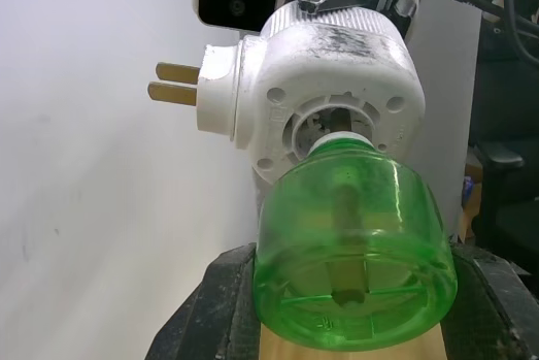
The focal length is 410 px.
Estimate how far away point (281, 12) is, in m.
0.134
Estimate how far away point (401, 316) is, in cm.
8.5
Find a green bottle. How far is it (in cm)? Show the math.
Pixel: (354, 267)
Edges: (259, 234), (449, 251)
Apparent size = √((449 - 259)² + (251 - 234)²) = 191 px
Actual size ≈ 3.8 cm
Depth = focal length · actual size / apparent size = 410 · 3.8 / 191 = 8.2 cm
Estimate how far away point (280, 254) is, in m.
0.077
